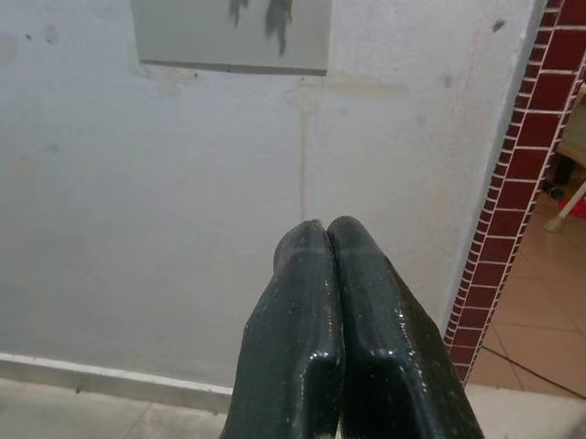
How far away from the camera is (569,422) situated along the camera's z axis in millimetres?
933

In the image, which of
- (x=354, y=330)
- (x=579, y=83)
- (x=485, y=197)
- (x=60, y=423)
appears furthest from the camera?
(x=60, y=423)

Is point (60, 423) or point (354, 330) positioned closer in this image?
point (354, 330)

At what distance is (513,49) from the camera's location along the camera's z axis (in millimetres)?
521

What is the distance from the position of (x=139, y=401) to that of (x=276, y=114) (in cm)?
80.6

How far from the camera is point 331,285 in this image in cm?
6.9

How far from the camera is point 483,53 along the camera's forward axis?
0.528m

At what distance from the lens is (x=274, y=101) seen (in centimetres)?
59.9

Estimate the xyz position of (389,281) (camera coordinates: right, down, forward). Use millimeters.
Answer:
(18, 13, 69)

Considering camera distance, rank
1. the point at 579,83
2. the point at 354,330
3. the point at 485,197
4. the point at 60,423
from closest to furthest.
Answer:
the point at 354,330, the point at 579,83, the point at 485,197, the point at 60,423

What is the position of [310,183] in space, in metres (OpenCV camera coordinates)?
(0.034, -0.051, 0.654)

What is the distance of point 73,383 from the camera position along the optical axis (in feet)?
3.193

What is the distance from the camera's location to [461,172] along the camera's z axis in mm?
610

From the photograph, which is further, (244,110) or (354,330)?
(244,110)

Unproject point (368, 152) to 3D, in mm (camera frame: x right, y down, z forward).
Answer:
(127, -99, 615)

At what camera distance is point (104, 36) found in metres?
0.595

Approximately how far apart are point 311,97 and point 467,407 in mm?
569

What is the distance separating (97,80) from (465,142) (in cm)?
61.6

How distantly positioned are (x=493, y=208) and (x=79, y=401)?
1.045 m

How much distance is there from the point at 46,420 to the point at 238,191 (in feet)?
2.496

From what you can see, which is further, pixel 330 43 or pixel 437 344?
pixel 330 43

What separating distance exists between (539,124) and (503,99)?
2.48 inches

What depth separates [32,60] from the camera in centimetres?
63.3
